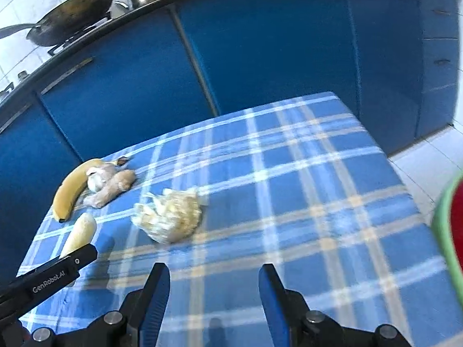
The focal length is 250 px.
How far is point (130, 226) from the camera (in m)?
0.30
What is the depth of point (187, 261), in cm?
23.1
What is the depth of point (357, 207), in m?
0.20
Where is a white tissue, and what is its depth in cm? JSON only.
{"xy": [171, 217], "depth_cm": 22.3}
